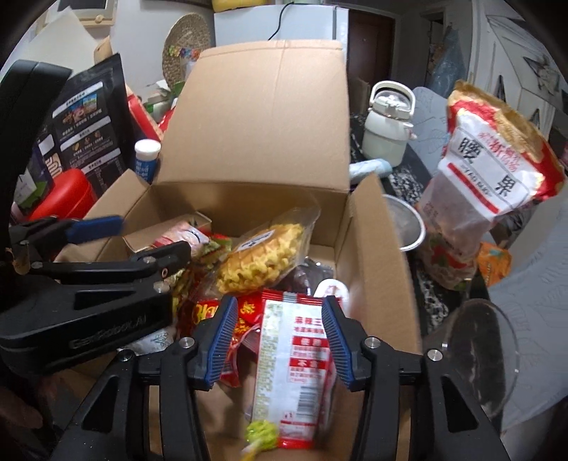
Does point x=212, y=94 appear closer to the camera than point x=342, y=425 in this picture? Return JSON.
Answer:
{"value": false}
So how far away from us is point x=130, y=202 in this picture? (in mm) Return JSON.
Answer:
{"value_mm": 204}
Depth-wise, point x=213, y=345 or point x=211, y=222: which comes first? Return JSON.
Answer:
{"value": "point x=213, y=345"}
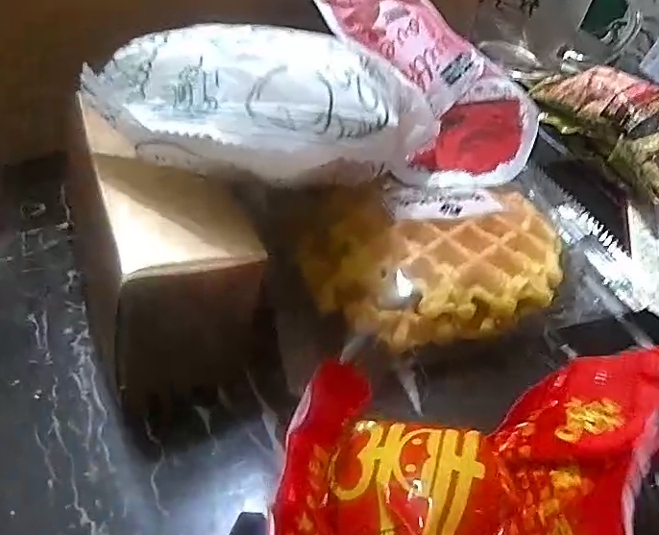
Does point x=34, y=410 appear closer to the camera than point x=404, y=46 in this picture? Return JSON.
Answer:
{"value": true}
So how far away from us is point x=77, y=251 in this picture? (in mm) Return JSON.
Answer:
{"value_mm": 200}
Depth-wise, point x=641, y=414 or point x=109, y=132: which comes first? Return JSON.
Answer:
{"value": "point x=641, y=414"}
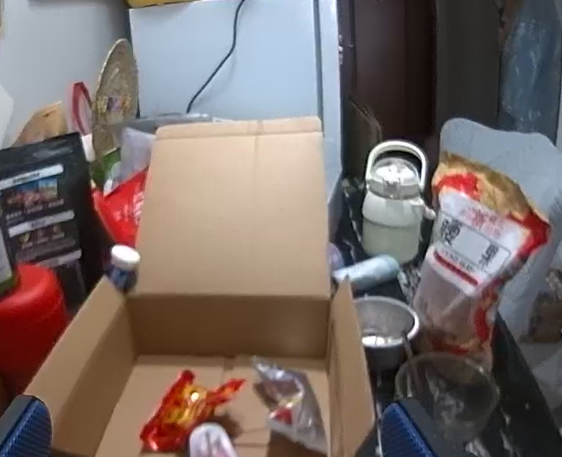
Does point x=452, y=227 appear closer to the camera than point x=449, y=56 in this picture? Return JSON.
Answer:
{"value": true}
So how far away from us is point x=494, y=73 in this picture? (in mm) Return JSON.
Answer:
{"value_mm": 2968}
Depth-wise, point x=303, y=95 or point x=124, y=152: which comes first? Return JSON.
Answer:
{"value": "point x=124, y=152"}
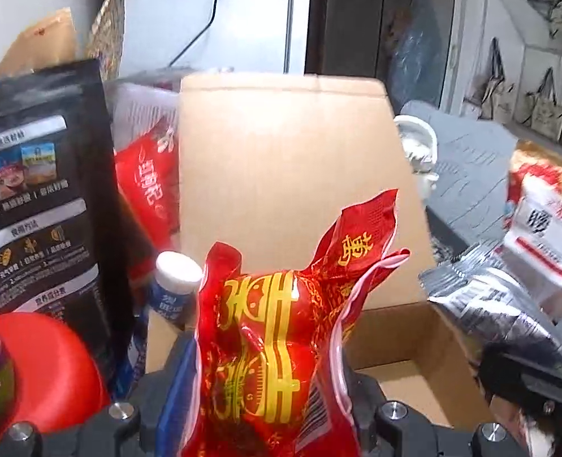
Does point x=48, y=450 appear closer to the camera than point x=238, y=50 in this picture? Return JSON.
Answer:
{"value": true}
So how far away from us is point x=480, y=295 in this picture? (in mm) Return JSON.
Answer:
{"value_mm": 122}
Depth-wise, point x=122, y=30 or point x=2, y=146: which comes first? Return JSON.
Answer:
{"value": "point x=2, y=146"}
